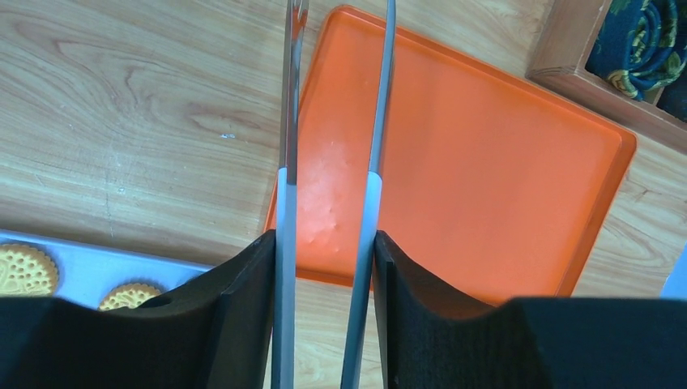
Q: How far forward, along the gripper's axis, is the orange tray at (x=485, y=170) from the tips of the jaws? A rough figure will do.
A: 0.13 m
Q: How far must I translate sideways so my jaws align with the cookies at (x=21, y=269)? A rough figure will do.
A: Left by 0.20 m
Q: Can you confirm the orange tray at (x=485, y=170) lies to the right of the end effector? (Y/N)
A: Y
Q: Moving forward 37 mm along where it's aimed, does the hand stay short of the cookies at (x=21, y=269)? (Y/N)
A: N
